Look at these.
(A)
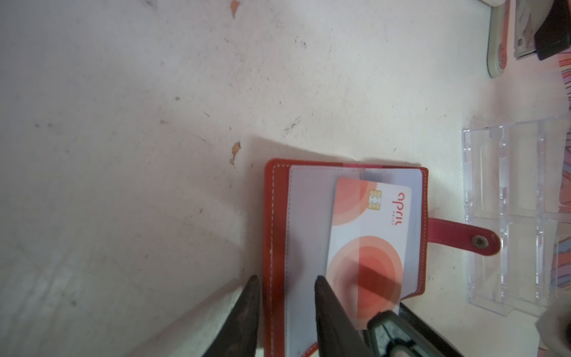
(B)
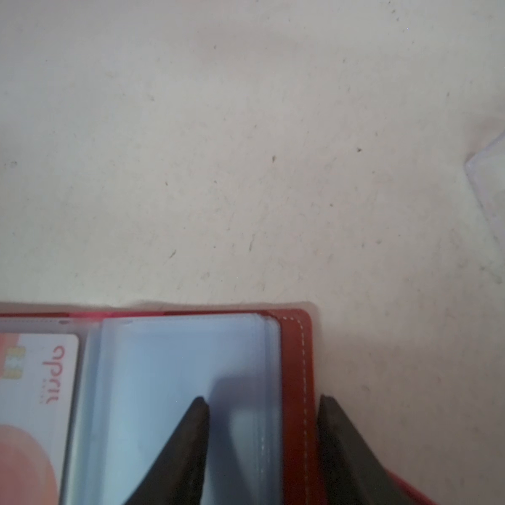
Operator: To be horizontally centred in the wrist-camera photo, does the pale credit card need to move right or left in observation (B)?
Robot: right
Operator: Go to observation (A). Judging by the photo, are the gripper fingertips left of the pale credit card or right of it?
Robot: left
